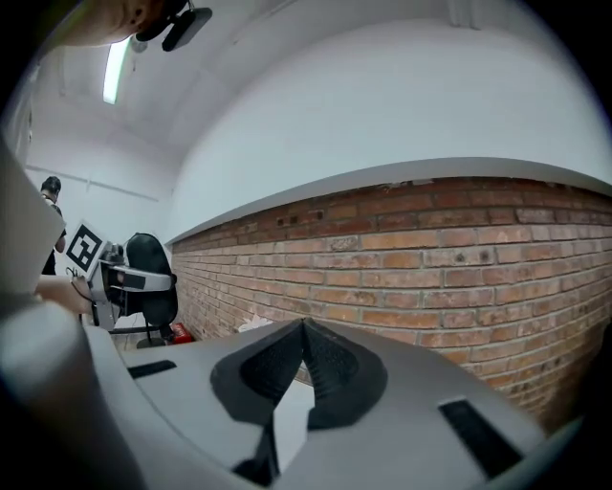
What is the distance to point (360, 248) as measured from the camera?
0.447 metres

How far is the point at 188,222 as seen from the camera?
993 mm

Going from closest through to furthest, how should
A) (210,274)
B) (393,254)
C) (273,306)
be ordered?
1. (393,254)
2. (273,306)
3. (210,274)

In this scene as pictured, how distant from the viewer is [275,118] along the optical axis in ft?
1.862

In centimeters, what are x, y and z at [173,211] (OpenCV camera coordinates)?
(-177.0, -48.3, 151.5)

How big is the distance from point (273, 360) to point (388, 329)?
43.6cm

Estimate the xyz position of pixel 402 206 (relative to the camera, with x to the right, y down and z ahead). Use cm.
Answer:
(30.2, -12.7, 39.3)

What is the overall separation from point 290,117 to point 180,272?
1903 millimetres

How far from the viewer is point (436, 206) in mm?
337

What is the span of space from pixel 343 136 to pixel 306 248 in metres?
0.403

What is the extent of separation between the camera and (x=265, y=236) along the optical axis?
0.679m

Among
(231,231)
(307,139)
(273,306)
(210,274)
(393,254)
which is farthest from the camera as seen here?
(210,274)

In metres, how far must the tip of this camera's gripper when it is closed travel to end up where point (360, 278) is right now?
0.378

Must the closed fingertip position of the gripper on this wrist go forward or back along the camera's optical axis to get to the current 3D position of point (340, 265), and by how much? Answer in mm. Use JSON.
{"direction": "forward", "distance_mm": 367}

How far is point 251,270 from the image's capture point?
2.290 feet

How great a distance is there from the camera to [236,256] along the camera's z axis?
2.574 ft

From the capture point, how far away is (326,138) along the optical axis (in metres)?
0.398

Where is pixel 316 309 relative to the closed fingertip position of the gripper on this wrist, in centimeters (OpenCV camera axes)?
(4.9, 17.2, 38.6)

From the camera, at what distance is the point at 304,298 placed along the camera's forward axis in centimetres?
52.6

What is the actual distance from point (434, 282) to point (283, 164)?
2.027 ft

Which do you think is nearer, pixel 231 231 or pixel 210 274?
pixel 231 231

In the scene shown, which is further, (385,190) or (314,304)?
(314,304)

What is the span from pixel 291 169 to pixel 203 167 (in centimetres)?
112.9

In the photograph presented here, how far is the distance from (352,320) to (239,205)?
628mm

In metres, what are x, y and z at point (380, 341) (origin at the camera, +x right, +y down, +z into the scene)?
(0.044, 0.055, 0.070)

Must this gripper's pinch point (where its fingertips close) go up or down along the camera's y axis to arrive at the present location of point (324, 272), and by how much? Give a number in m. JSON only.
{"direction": "down", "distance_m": 0.036}

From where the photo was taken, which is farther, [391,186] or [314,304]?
[314,304]
